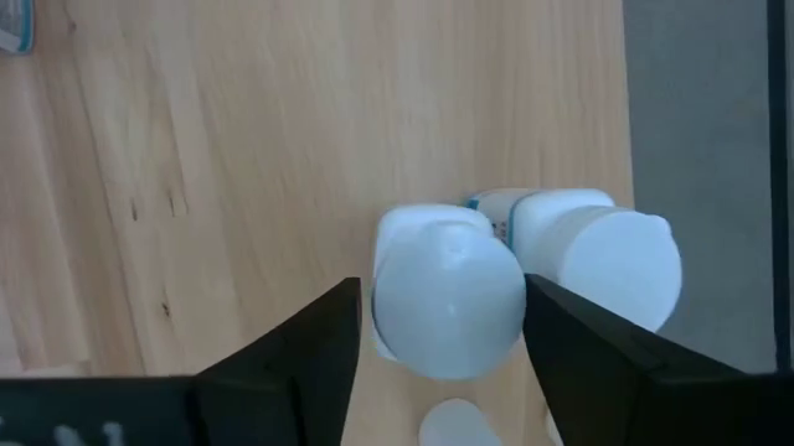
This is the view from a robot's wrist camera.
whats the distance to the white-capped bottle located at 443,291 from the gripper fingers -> 14 millimeters, roughly.
